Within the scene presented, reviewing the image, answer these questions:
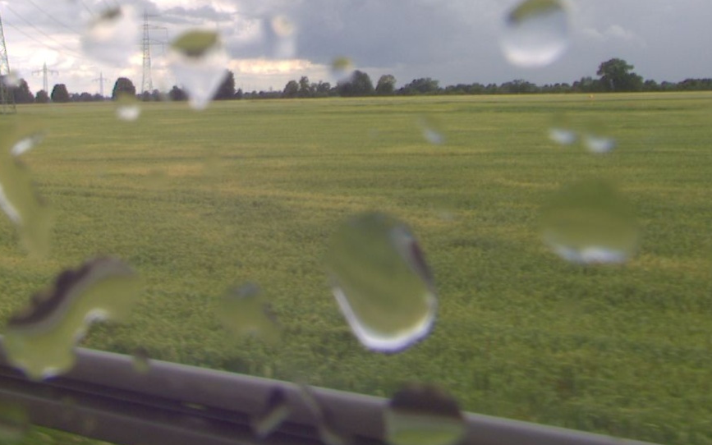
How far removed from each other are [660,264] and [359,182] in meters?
13.5

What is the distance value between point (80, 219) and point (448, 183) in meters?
13.2

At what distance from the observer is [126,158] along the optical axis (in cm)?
3800

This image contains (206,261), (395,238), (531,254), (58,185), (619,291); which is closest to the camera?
(619,291)

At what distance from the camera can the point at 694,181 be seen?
28.1m

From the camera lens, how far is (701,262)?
14.4 metres

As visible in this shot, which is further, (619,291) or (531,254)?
(531,254)

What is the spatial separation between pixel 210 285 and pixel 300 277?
152 cm

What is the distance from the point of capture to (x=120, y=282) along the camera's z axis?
452 inches

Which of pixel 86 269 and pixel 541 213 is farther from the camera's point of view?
pixel 541 213

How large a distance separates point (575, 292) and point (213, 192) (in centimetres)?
1372

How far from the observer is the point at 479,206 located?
2126cm

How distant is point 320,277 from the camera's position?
41.4 ft

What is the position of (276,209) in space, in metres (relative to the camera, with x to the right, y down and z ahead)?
(-1.97, -0.28, 19.76)

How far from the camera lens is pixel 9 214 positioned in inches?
725

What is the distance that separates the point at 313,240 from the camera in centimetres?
1563

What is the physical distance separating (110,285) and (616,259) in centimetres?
838

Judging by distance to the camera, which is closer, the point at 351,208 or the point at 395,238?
the point at 395,238

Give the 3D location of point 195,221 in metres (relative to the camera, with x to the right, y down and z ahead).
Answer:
(-3.56, -0.01, 17.62)

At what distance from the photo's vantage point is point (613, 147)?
141 feet

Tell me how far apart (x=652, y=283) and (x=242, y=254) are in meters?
6.45

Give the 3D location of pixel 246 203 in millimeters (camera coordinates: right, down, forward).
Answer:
(-2912, -481, 21280)

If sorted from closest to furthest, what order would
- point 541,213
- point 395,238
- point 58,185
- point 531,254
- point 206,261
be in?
point 206,261 < point 531,254 < point 395,238 < point 541,213 < point 58,185
